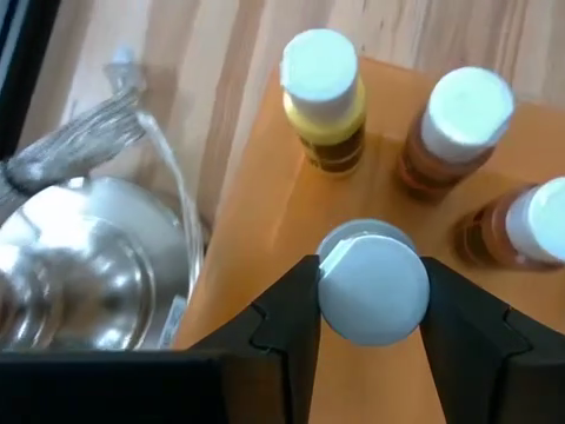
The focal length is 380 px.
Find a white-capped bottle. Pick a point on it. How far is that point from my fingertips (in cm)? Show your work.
Where the fingertips would meet: at (369, 282), depth ≈ 11.0 cm
White-capped bottle: at (372, 283), depth ≈ 9.1 cm
Forward = object depth - fingertip depth = 9.1 - 11.0 = -1.9 cm
Right of the fingertips ≈ -0.1 cm
Down from the fingertips ≈ -0.3 cm
Total distance = sqrt(forward^2 + right^2 + down^2) = sqrt((-1.9)^2 + (-0.1)^2 + (-0.3)^2) = 1.9 cm
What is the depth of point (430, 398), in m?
0.20
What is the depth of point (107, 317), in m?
0.17
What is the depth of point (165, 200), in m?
0.20
